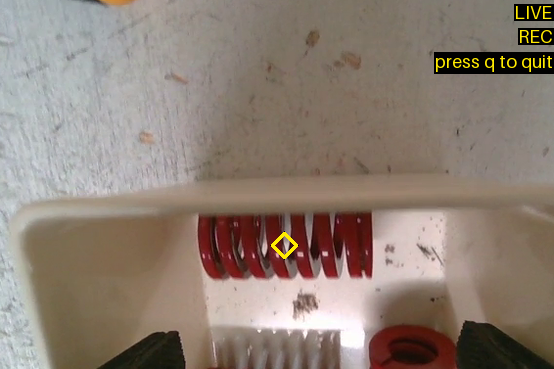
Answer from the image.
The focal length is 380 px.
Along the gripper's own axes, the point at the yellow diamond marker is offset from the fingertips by 0.9 cm to the left, 1.3 cm up and 2.7 cm forward.
